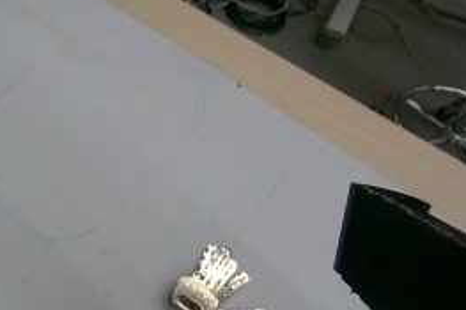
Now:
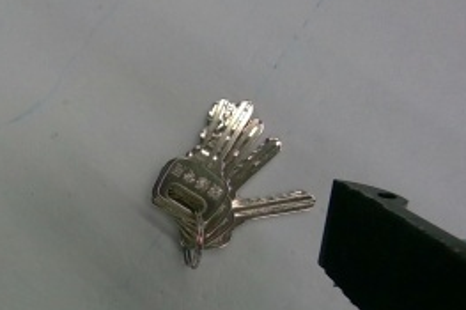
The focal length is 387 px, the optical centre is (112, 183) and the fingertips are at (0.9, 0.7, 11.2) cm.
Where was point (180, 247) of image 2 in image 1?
out of view
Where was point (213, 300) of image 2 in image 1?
out of view
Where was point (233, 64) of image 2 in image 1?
[219, 223]
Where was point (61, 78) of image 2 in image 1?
[110, 215]
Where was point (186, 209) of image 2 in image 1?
out of view
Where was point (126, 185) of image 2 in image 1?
[148, 291]
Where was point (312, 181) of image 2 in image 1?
[268, 303]
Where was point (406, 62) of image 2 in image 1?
[319, 237]
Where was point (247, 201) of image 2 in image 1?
out of view
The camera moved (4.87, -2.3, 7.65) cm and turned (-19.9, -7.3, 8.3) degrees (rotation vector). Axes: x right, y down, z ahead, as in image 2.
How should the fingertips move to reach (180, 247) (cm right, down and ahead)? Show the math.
In image 1: out of view, so can't triangulate
Depth by eye ≈ 14.7 cm
Right of the camera = (x − centre x) × depth ÷ focal length = (180 − 112) × 14.7 ÷ 387 = 2.6 cm
Down from the camera = (y − centre y) × depth ÷ focal length = (247 − 183) × 14.7 ÷ 387 = 2.4 cm
From the fingertips = (right, down, depth) − fingertips = (2.6, 2.4, 14.7) − (0.9, 0.7, 11.2) = (1.7, 1.7, 3.5) cm
If I closed now, would that point be between the fingertips? no
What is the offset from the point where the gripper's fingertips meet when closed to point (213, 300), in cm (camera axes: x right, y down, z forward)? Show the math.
In image 1: out of view, so can't triangulate
Depth by eye ≈ 14.3 cm
Right of the camera = (x − centre x) × depth ÷ focal length = (213 − 112) × 14.3 ÷ 387 = 3.7 cm
Down from the camera = (y − centre y) × depth ÷ focal length = (300 − 183) × 14.3 ÷ 387 = 4.3 cm
From the fingertips = (right, down, depth) − fingertips = (3.7, 4.3, 14.3) − (0.9, 0.7, 11.2) = (2.8, 3.6, 3.1) cm
If I closed now, would that point be between the fingertips? no
